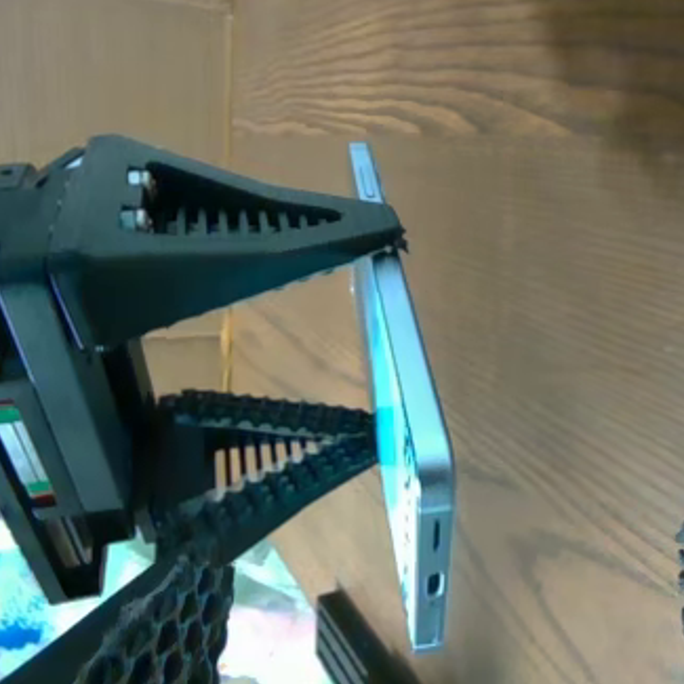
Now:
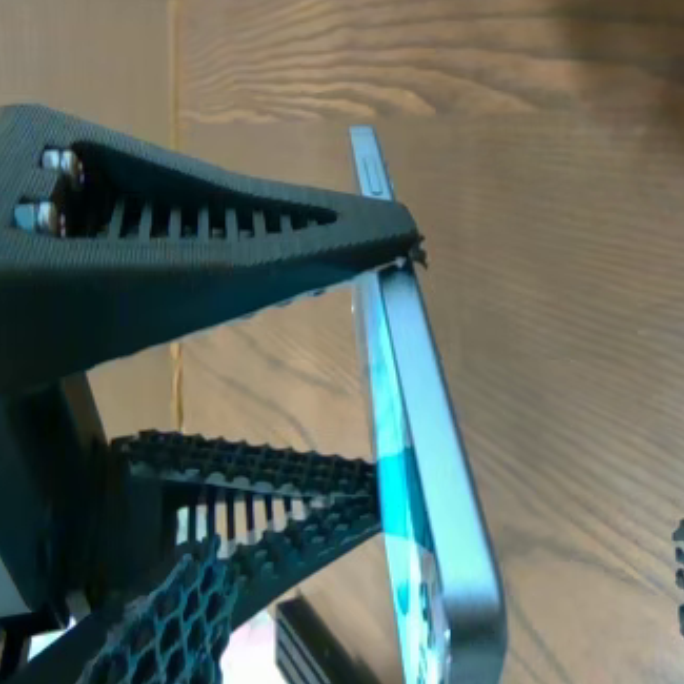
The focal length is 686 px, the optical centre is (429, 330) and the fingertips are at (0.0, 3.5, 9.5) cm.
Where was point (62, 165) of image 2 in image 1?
[142, 181]
